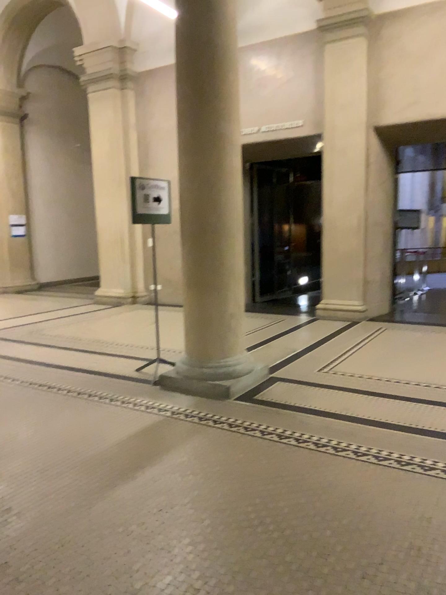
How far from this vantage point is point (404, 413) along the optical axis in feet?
11.3

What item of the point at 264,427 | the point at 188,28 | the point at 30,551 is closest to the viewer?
the point at 30,551

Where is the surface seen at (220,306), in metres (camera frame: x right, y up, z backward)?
(-0.01, -0.13, -4.09)

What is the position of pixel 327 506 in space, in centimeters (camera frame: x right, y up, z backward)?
(50, -102, -234)

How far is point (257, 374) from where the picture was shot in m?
4.29

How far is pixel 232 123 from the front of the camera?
3934mm

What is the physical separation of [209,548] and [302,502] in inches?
21.4

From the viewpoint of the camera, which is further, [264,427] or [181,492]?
[264,427]

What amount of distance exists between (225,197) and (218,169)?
0.74 feet

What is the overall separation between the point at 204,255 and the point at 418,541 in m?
2.54

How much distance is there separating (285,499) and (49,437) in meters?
1.64

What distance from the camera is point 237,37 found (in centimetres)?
391

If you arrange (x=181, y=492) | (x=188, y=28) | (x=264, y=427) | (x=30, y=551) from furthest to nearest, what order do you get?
(x=188, y=28) > (x=264, y=427) > (x=181, y=492) > (x=30, y=551)

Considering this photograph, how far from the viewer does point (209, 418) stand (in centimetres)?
348

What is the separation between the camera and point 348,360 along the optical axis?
4746 mm

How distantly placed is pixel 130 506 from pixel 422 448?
1719mm

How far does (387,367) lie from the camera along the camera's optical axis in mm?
4500

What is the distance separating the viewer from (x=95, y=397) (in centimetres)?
396

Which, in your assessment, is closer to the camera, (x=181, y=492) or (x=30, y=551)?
(x=30, y=551)

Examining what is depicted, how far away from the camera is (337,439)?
3080 millimetres

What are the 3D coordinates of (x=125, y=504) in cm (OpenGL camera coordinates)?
(-47, -104, -241)

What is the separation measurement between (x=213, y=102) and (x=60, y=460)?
9.15ft

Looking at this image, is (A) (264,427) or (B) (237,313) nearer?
(A) (264,427)
